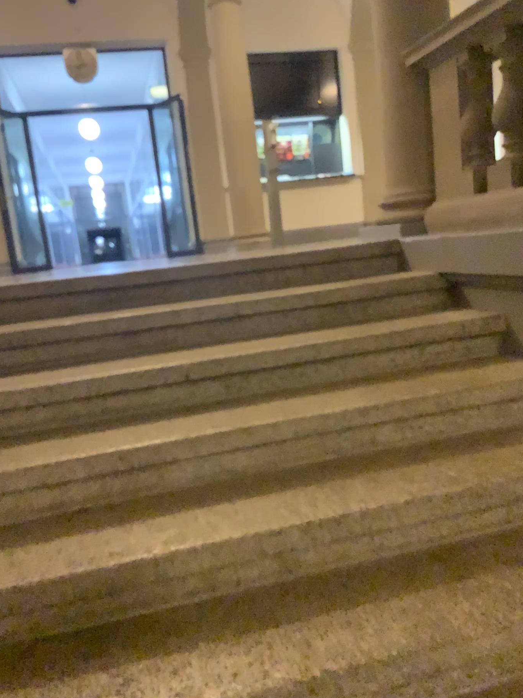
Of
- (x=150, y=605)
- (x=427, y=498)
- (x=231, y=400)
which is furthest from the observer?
(x=231, y=400)

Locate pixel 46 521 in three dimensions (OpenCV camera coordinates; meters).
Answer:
(-0.57, 0.46, 1.65)

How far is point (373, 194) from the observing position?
336 centimetres

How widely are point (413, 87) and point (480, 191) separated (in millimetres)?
808

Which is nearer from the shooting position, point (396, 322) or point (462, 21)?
point (396, 322)

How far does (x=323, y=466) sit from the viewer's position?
1.83 m

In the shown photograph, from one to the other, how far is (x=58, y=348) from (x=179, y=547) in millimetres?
1090

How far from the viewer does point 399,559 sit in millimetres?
1557

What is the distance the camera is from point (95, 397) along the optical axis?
2.02 metres

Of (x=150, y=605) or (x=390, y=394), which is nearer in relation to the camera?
(x=150, y=605)

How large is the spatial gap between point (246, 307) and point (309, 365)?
45 centimetres

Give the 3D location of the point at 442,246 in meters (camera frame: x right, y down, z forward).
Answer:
(0.71, -0.40, 2.43)

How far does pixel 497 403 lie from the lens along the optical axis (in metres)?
1.99

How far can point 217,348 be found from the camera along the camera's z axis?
2229 millimetres

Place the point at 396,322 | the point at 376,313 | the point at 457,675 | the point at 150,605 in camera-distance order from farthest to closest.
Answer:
the point at 376,313 → the point at 396,322 → the point at 150,605 → the point at 457,675

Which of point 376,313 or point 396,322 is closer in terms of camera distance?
point 396,322

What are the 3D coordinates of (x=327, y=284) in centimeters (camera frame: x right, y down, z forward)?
(28, -27, 263)

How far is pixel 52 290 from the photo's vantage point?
257 centimetres

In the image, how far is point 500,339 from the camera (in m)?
2.31

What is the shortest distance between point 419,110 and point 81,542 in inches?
106

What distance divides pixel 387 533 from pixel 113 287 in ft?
5.17

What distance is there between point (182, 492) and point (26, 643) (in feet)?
1.75

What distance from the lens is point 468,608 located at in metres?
1.35
